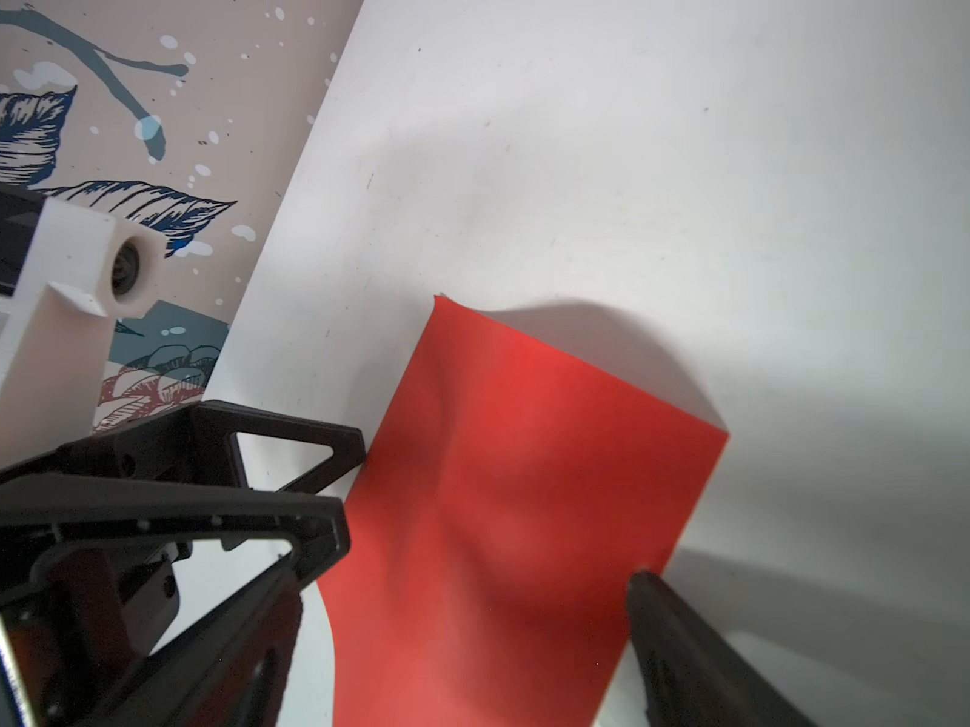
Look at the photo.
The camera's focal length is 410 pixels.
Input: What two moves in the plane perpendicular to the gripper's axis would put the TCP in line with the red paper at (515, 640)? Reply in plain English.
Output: The alignment correction needed for the red paper at (515, 640) in the gripper frame is 15 millimeters to the right and 28 millimeters down.
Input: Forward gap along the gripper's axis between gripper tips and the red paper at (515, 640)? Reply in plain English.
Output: Moving straight along its axis, the tool tip reaches the level of the red paper at (515, 640) after 7 millimeters.
